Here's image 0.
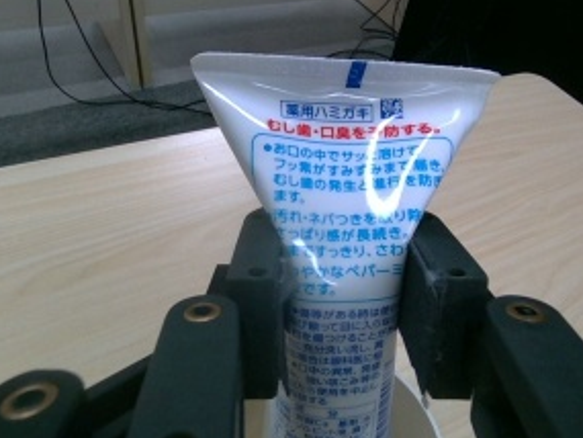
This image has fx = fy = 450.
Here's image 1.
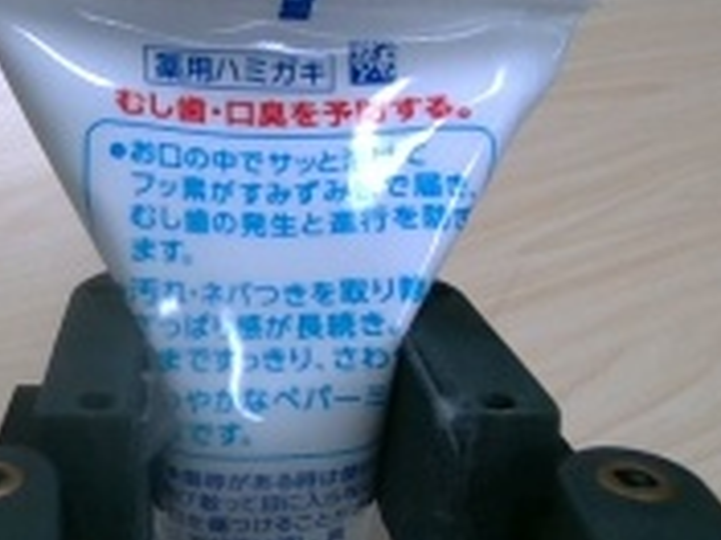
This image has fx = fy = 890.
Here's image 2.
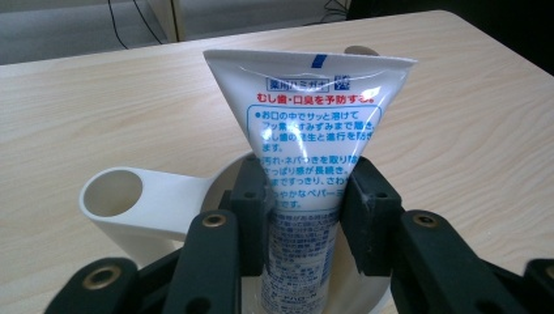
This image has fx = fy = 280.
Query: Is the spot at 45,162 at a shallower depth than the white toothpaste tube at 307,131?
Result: No.
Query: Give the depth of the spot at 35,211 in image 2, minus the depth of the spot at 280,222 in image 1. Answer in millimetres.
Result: 102 mm.
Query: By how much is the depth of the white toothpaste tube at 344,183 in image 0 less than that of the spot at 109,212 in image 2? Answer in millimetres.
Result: 22 mm.
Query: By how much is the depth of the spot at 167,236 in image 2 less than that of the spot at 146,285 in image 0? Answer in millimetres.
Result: 180 mm.
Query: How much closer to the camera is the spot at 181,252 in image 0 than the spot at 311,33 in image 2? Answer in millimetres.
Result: 79 mm.
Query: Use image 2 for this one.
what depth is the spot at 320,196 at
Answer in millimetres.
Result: Approx. 89 mm.
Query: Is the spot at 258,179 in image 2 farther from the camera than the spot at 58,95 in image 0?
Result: No.
